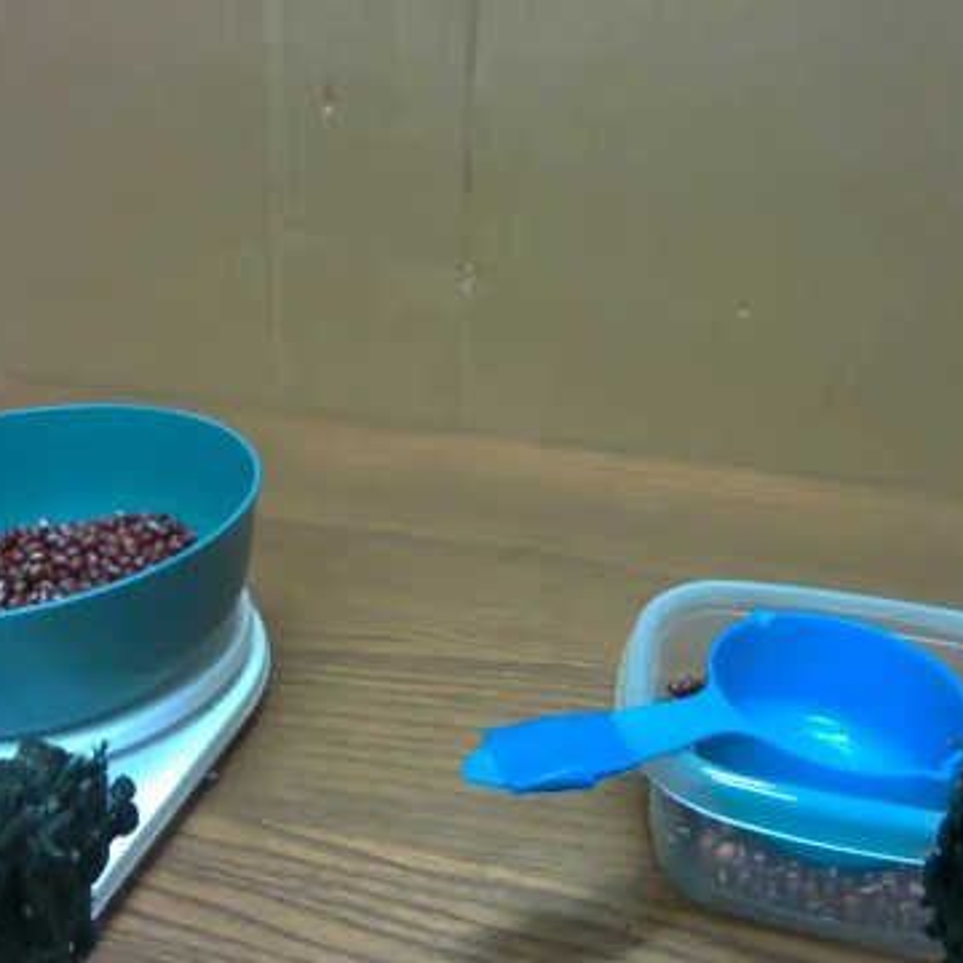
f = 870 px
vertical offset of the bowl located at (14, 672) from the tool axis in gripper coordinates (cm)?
down by 9.3cm
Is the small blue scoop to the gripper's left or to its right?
right
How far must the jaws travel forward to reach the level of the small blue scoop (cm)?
approximately 18.8cm
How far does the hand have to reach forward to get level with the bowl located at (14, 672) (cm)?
approximately 14.2cm
